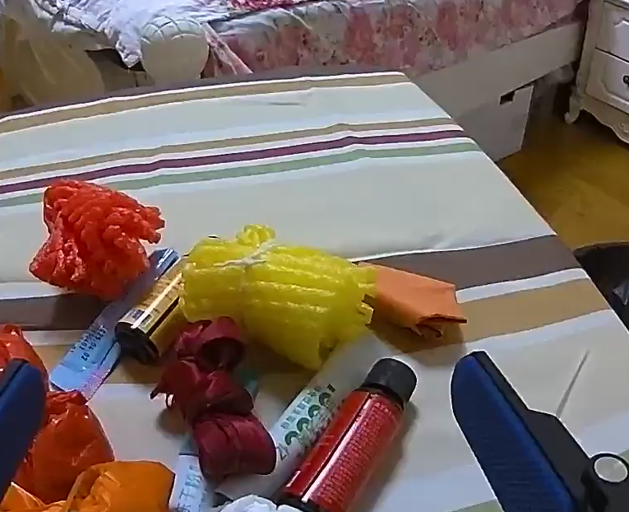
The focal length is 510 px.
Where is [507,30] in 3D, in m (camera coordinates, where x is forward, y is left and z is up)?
(1.192, -0.537, 0.589)

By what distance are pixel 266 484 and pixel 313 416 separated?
33mm

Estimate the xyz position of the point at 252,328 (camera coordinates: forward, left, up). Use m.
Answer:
(0.199, 0.024, -0.029)

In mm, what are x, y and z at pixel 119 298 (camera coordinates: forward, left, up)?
(226, 91, -21)

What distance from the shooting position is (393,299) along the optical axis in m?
0.220

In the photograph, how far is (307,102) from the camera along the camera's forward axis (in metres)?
0.406

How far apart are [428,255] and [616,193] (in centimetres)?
151.2

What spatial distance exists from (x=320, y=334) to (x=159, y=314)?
0.072 m

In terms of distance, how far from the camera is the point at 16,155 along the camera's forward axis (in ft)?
1.148

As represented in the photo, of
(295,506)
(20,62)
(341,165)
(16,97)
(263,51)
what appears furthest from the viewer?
(16,97)

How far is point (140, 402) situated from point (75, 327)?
0.058 metres

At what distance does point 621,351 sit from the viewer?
21.6 centimetres

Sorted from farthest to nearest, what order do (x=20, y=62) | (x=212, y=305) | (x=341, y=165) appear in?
1. (x=20, y=62)
2. (x=341, y=165)
3. (x=212, y=305)

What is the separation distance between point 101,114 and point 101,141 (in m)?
0.051

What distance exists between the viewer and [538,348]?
22.0 centimetres

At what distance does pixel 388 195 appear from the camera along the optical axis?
0.307 meters

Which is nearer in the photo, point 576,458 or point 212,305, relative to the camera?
point 576,458

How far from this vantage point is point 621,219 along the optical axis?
1341 millimetres

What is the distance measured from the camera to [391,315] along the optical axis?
0.225 m

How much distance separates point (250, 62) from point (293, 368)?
62.4cm

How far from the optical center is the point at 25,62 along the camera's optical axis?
155.3cm

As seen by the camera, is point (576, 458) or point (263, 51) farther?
point (263, 51)

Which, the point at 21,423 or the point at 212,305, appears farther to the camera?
the point at 212,305
